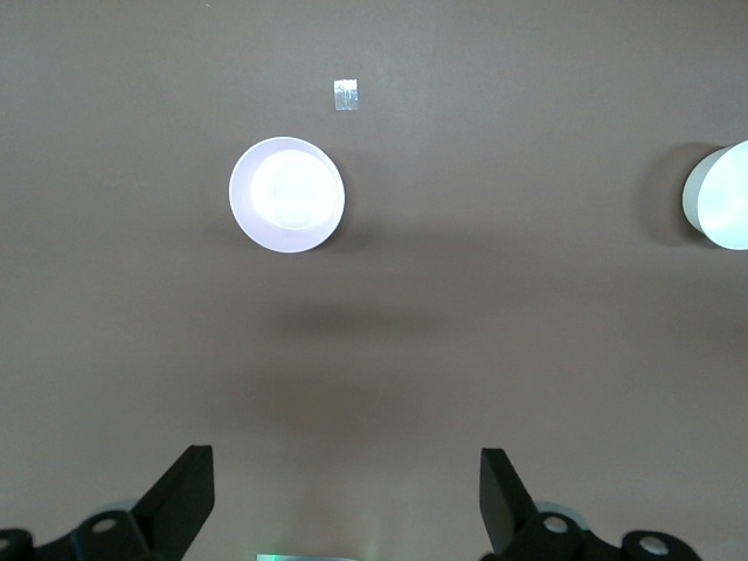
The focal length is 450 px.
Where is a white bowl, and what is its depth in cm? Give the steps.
Position in the image: (719, 196)
Edges: (714, 152), (714, 243)
Span in pixels = 243 - 152 = 91 px
Physical span ≈ 9.9 cm
Depth = focal length · physical span / span in pixels = 450 · 9.9 / 91 = 49.0 cm
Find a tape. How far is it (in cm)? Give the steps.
Position in the image: (346, 95)
Edges: (346, 80), (346, 110)
Span in pixels = 110 - 80 = 30 px
Physical span ≈ 3.1 cm
Depth = focal length · physical span / span in pixels = 450 · 3.1 / 30 = 46.5 cm
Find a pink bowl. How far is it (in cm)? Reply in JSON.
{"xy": [286, 195], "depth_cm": 51.6}
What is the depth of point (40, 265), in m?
0.54
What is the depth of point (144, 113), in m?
0.49
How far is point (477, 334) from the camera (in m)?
0.57
